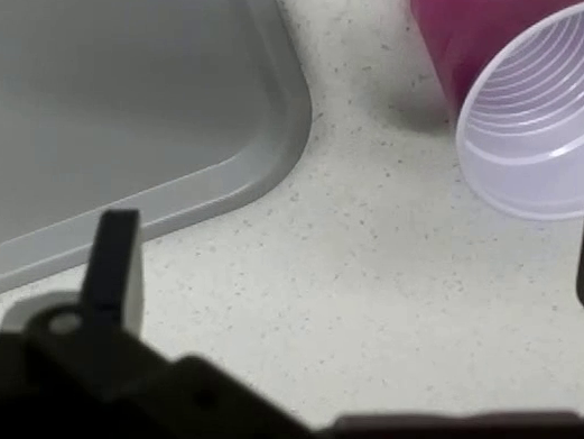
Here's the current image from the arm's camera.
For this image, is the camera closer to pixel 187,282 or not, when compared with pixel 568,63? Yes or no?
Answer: No.
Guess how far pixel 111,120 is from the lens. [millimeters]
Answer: 393
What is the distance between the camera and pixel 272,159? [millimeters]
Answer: 410
